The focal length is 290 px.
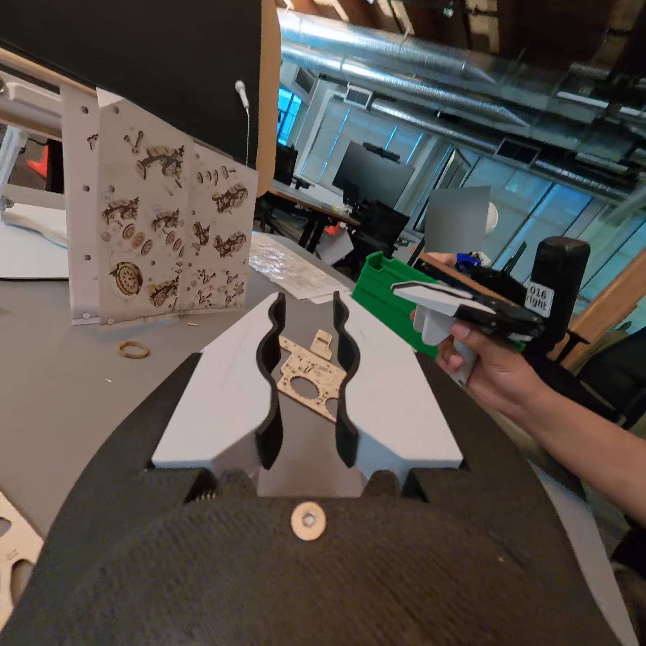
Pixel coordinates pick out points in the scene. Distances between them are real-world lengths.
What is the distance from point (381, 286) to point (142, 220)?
1.202 feet

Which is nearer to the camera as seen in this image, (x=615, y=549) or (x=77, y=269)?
(x=77, y=269)

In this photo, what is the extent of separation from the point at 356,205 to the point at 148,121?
3.798 metres

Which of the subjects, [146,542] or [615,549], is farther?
[615,549]

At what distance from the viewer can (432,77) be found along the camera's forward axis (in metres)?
4.287

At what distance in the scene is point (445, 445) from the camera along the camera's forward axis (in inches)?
2.67

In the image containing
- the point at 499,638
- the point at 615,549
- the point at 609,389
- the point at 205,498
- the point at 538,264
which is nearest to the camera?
the point at 499,638

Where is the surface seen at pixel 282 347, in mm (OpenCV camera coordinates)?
(-47, 28, 331)

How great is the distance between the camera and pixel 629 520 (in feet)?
1.239

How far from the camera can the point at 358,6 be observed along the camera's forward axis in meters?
4.238

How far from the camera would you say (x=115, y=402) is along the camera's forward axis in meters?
0.187

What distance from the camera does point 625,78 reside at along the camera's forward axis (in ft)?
10.043

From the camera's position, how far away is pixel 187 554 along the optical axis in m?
0.045

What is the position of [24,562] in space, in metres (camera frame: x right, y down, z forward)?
(-0.119, 0.096, 0.112)

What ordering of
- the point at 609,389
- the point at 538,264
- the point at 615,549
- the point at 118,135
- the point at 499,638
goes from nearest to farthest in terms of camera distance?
the point at 499,638 < the point at 118,135 < the point at 538,264 < the point at 615,549 < the point at 609,389

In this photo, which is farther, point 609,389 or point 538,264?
point 609,389

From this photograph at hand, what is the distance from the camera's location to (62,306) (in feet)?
0.770

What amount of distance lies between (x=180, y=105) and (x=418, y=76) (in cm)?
598.3

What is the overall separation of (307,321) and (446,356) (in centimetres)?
19.1

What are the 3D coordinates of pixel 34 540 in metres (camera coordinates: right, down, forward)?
(-0.120, 0.090, 0.117)

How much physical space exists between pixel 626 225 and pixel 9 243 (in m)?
6.685

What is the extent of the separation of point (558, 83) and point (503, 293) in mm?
3673

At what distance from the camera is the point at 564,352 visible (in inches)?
83.95
